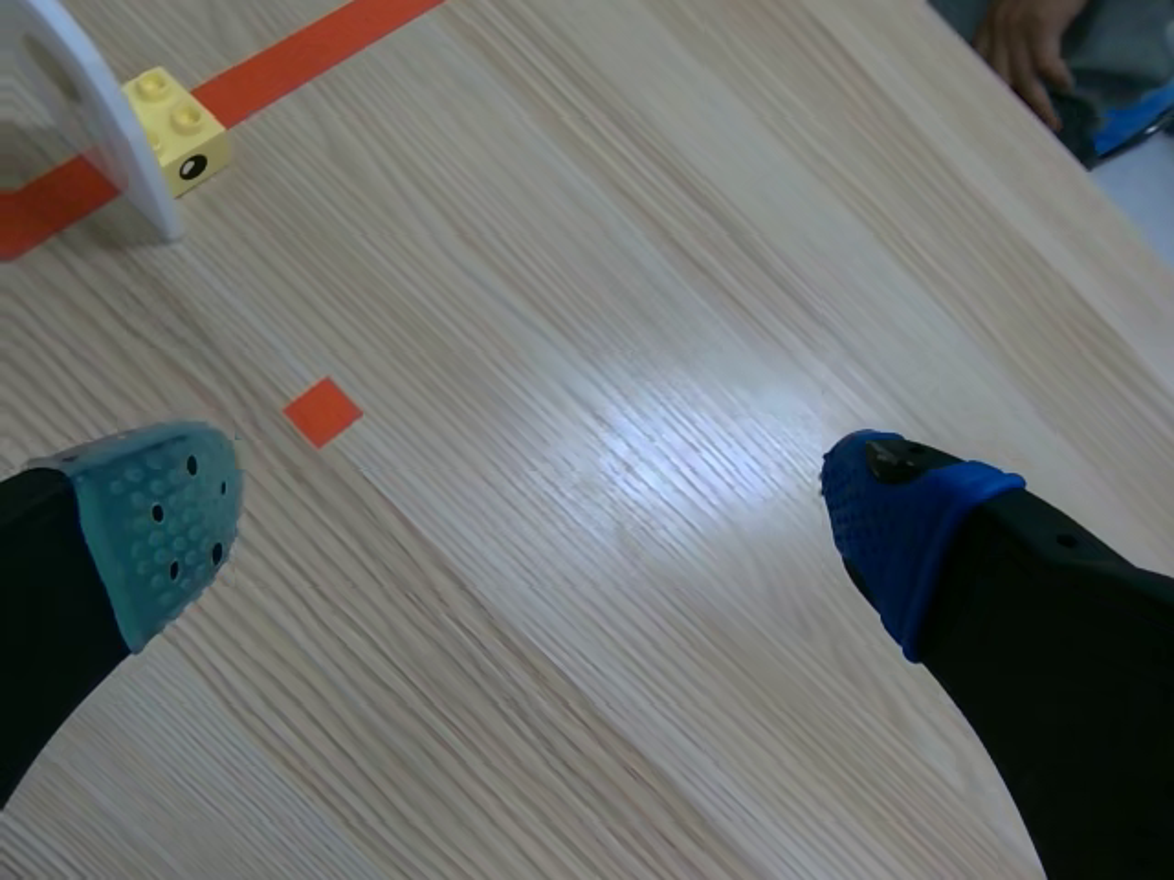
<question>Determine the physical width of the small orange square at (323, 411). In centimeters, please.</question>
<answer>1.9 centimeters.</answer>
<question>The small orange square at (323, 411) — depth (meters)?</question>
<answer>0.256 meters.</answer>
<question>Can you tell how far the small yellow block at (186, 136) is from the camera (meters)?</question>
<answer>0.243 meters.</answer>
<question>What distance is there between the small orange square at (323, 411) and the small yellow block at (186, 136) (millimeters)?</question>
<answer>104 millimeters.</answer>
